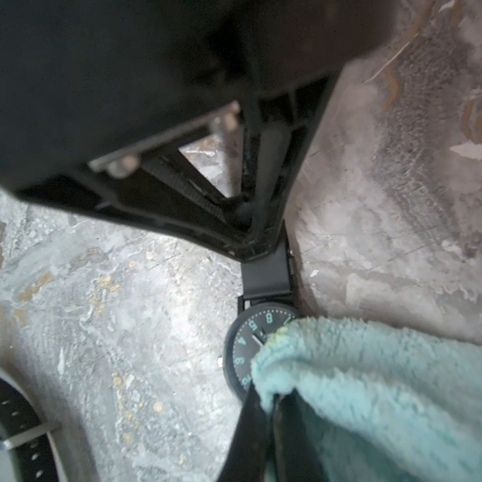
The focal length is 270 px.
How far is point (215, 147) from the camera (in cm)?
13.0
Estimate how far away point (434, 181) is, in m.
0.112
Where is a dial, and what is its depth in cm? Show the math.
Pixel: (252, 328)
Endpoints: (226, 378), (278, 303)
Apparent size = √((278 - 226)² + (378 - 303)²) = 91 px
Real size ≈ 3.6 cm
Distance from the camera = focal length · real size / apparent size = 270 · 3.6 / 91 = 10.7 cm
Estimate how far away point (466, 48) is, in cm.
11.5
